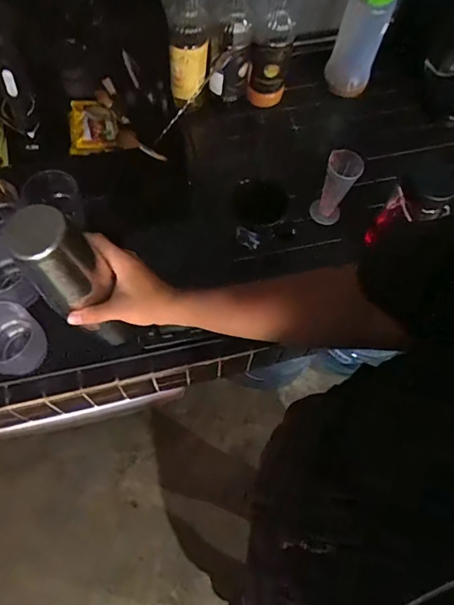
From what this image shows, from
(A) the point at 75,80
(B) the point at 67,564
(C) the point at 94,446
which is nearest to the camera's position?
(A) the point at 75,80

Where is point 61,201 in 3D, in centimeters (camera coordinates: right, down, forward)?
(-26.2, -16.1, 70.8)

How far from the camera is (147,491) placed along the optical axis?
1.41 m

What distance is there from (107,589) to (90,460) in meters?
0.35

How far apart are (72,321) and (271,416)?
1.17 metres

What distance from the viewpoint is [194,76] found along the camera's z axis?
794 mm

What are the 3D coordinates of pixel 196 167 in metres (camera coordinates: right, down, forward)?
(-0.057, -0.250, 0.829)

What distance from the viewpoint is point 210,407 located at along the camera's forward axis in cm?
155.7

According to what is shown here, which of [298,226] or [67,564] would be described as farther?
[67,564]

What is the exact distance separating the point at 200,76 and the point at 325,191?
31.7cm

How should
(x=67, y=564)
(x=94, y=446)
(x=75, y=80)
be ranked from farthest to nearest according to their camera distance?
(x=94, y=446) → (x=67, y=564) → (x=75, y=80)

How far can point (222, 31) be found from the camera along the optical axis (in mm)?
756

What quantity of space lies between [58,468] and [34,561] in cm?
24.5

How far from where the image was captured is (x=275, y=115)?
903mm

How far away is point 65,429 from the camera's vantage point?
58.54 inches

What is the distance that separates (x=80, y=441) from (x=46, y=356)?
93.8cm

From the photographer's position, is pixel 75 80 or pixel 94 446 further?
pixel 94 446

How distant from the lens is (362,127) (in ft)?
3.13

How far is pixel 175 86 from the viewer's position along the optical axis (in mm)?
795

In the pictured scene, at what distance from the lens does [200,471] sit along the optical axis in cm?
144.2

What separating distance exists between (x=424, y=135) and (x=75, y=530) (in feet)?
4.49

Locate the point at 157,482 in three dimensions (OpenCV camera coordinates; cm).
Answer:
(-21.2, 54.7, 141.8)
